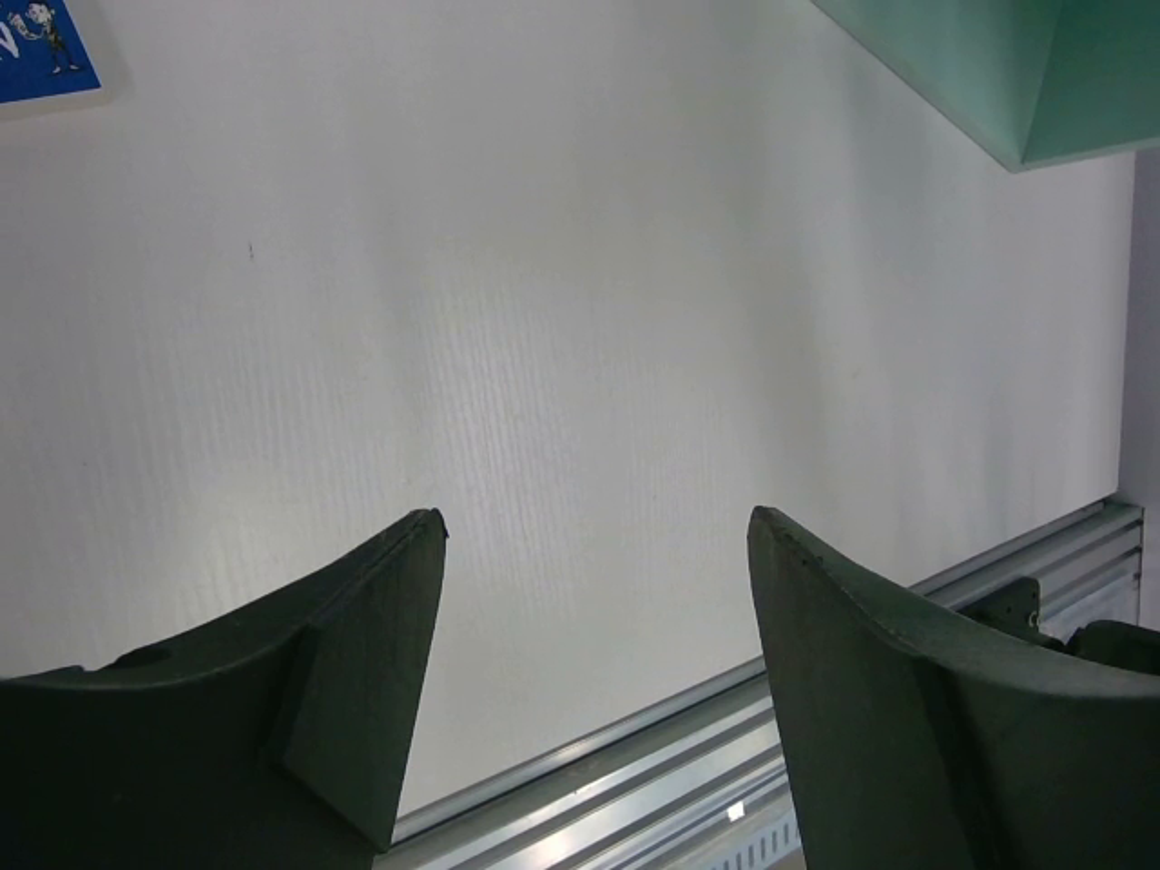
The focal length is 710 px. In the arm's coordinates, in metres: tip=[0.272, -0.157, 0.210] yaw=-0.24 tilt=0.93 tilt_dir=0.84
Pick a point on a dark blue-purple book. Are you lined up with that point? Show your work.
Dark blue-purple book: pixel (46, 62)
Spot straight below the gripper: (368, 447)
Offset right in the picture ≈ -0.105 m
Offset up in the picture ≈ 0.133 m
Picture right, in the arm's axes = (cos(yaw), sin(yaw)) = (cos(-0.24), sin(-0.24)) = (0.971, -0.238)
Picture up, in the arm's axes = (-sin(yaw), cos(yaw)) = (0.238, 0.971)
Move = offset right × picture right + offset up × picture up = -0.105 × (0.971, -0.238) + 0.133 × (0.238, 0.971) = (-0.070, 0.154) m
Target = tip + move = (0.272, -0.157) + (-0.070, 0.154) = (0.202, -0.003) m
Distance to move = √((-0.070)² + 0.154²) = 0.169 m
Lined up (within 0.02 m)? 0.169 ≥ 0.02, so no
